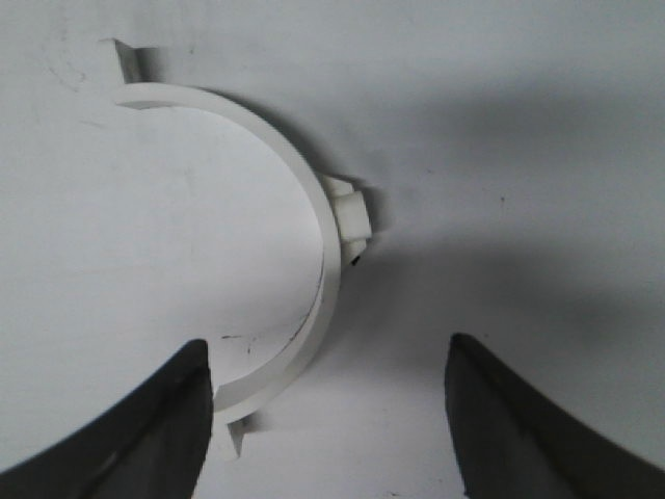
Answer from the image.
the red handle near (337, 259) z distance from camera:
not in this picture
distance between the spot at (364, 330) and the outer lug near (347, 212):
2 in
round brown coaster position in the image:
not in frame
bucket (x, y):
not in this picture
